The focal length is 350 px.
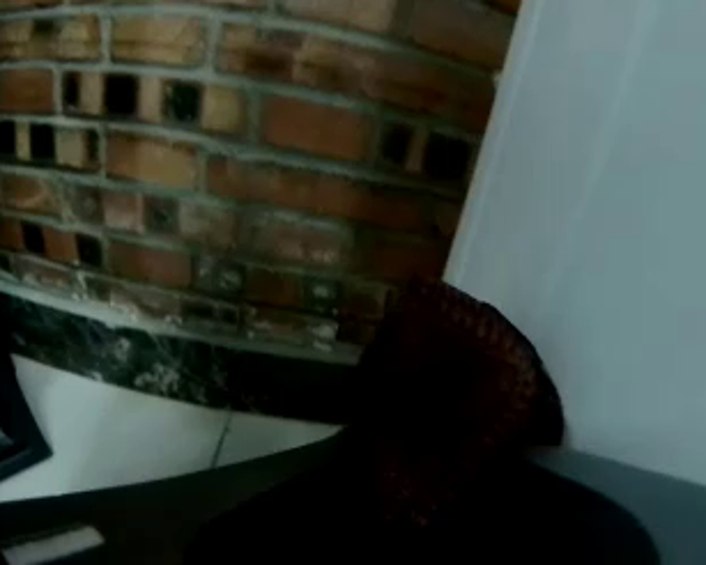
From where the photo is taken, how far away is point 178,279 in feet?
1.355

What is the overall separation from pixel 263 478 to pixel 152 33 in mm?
402

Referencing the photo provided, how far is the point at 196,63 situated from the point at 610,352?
1.293 ft

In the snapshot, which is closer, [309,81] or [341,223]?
[309,81]

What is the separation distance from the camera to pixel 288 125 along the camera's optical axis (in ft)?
1.068

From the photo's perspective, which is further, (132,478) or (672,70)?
(132,478)

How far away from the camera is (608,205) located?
8.6 centimetres

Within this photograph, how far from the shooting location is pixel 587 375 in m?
0.089

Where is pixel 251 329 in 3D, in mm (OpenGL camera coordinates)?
(-128, -59, -440)

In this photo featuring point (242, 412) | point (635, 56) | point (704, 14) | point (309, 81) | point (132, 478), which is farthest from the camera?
point (242, 412)

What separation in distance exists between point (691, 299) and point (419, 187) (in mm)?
309

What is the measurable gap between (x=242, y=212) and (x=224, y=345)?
17.2cm

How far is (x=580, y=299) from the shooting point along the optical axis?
0.319 feet

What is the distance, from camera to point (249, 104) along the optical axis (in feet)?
1.042

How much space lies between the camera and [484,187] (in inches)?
7.18

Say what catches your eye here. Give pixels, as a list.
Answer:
- bunched cloth [458,373]

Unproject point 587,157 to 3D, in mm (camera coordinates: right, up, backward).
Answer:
(79, 43, -96)

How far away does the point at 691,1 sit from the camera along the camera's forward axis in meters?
0.047
